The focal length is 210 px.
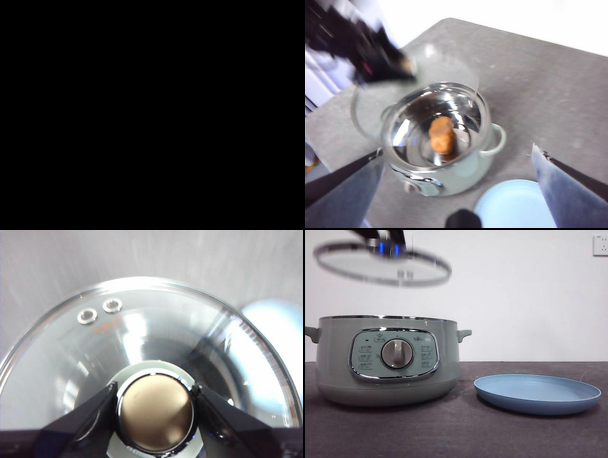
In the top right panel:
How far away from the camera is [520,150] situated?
52.1 cm

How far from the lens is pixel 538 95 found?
2.021 ft

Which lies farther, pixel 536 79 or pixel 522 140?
pixel 536 79

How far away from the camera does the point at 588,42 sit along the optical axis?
2.174ft

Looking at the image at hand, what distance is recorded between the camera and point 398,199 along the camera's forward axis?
0.503 metres

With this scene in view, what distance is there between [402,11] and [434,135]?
88.9 cm

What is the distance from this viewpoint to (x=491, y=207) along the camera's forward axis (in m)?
0.442

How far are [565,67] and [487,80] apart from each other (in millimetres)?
241

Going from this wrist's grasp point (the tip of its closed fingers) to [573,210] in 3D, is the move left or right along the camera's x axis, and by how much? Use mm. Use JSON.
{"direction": "right", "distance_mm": 41}

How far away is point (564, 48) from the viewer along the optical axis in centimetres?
72.0

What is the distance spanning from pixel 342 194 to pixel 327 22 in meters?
0.339

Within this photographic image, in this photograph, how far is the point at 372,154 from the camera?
0.308 feet

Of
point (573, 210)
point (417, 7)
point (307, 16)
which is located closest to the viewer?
point (573, 210)

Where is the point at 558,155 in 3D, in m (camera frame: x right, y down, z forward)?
(0.226, 0.097, 0.494)

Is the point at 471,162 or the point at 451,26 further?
the point at 451,26

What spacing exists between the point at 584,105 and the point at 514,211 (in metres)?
0.334

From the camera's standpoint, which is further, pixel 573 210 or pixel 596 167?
pixel 596 167

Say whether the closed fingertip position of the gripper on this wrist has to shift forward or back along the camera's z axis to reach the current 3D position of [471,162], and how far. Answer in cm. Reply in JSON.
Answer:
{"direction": "forward", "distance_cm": 27.7}

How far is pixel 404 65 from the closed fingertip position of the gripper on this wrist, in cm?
29.4

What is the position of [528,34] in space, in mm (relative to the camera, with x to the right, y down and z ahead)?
(251, -294, 799)

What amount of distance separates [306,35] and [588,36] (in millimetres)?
712

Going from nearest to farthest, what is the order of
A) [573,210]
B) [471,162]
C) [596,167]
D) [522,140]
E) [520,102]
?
[573,210] → [471,162] → [596,167] → [522,140] → [520,102]

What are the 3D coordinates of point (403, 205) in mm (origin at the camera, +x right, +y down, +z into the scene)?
(-130, 210, 492)

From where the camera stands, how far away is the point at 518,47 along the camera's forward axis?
0.775 meters

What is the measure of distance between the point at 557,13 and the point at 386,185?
2.423 feet

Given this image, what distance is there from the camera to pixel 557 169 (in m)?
0.088

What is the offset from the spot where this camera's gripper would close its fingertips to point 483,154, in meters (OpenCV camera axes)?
(0.044, 0.053, 0.274)
